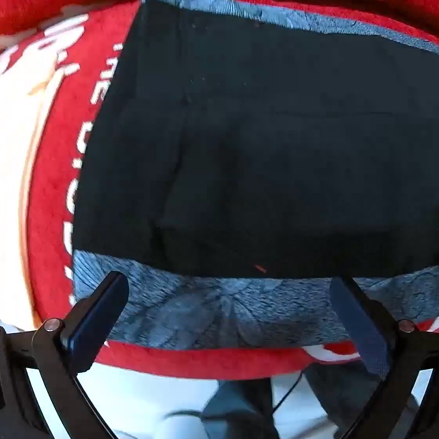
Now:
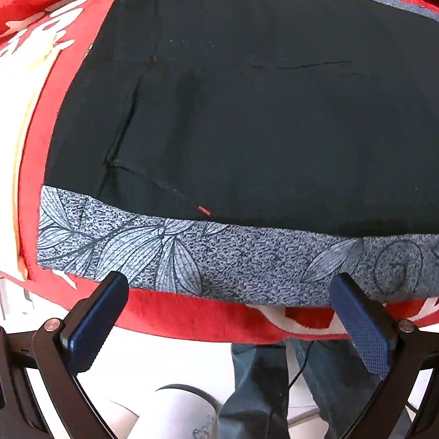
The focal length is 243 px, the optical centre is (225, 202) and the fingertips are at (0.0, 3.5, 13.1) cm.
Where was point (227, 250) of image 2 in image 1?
[285, 304]
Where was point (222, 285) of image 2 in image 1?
[282, 335]
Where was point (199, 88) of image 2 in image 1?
[239, 132]
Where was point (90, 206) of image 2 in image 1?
[136, 272]
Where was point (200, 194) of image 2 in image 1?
[254, 251]
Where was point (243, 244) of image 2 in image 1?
[299, 296]
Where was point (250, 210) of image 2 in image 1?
[302, 262]
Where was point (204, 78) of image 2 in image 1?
[242, 121]
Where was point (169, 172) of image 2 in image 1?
[219, 229]
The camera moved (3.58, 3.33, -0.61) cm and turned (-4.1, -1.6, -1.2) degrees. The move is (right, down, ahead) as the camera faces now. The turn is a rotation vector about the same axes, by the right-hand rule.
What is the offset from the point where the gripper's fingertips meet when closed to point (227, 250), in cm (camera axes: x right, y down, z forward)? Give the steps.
In image 1: (285, 304)
Lens distortion: too large to triangulate
Depth by eye ≈ 14.5 cm
Right of the camera = (x - centre x) · depth / focal length = (227 - 225) · 14.5 / 243 = 0.1 cm
Down from the camera = (y - centre y) · depth / focal length = (250 - 202) · 14.5 / 243 = 2.9 cm
Offset = (right, down, depth) - fingertips = (0.1, 2.9, 14.5) - (0.0, 3.5, 13.1) = (0.1, -0.6, 1.4) cm
Between the fingers? no
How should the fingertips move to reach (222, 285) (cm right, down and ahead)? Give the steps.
In image 1: (282, 335)
Lens distortion: too large to triangulate
Depth by eye ≈ 14.4 cm
Right of the camera ≈ -0.2 cm
Down from the camera ≈ 5.1 cm
Offset = (right, down, depth) - fingertips = (-0.2, 5.1, 14.4) - (0.0, 3.5, 13.1) = (-0.2, 1.6, 1.3) cm
Between the fingers? no
